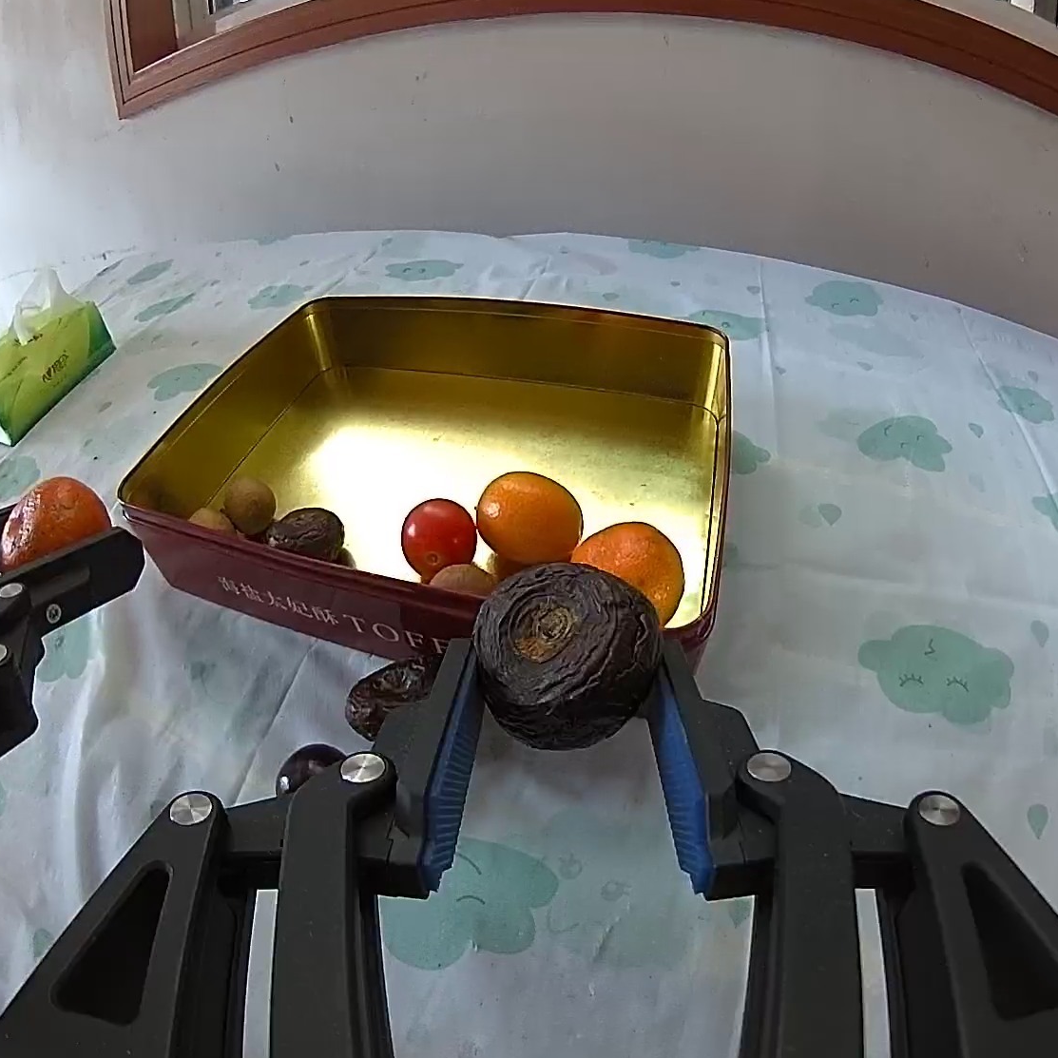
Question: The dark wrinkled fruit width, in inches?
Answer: About 1.4 inches

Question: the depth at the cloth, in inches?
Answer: About 9.4 inches

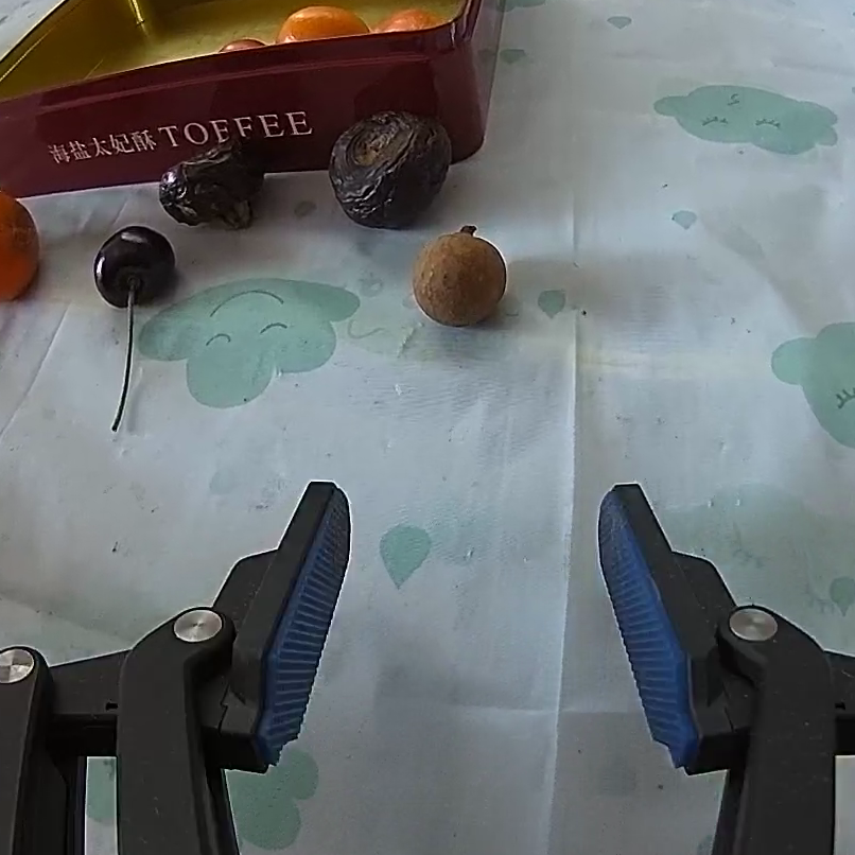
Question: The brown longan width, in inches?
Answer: About 1.0 inches

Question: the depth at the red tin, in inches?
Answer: About 7.6 inches

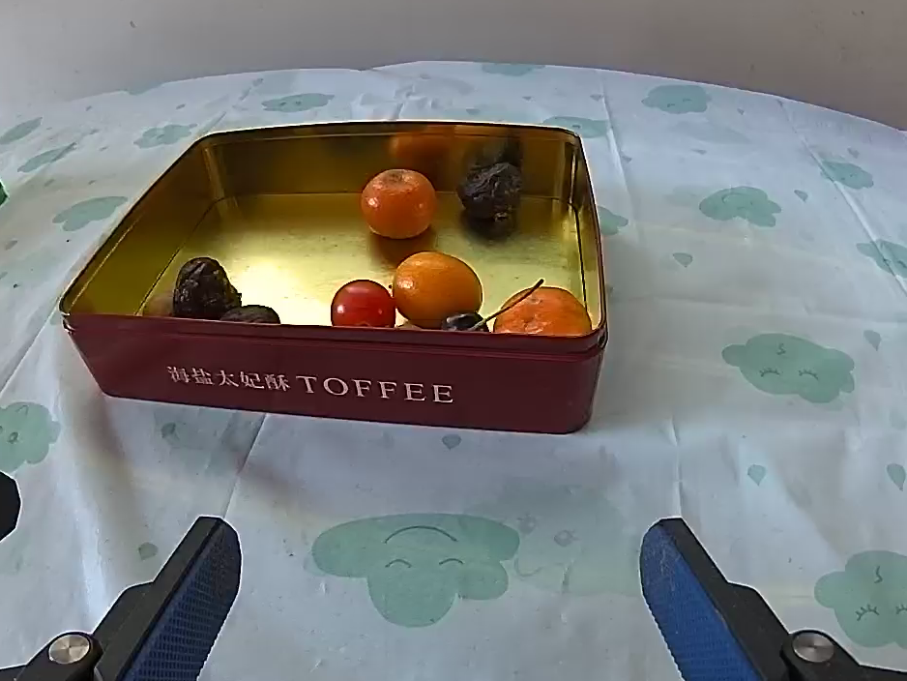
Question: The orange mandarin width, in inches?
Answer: About 1.7 inches

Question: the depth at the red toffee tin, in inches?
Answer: About 9.1 inches

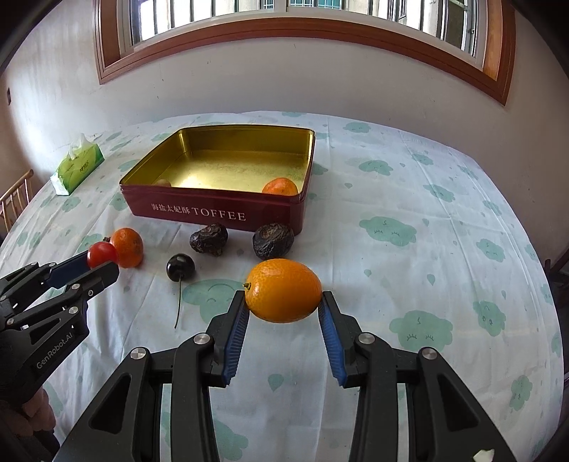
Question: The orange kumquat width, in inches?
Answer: About 1.6 inches

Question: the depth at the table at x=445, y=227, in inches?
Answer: About 9.4 inches

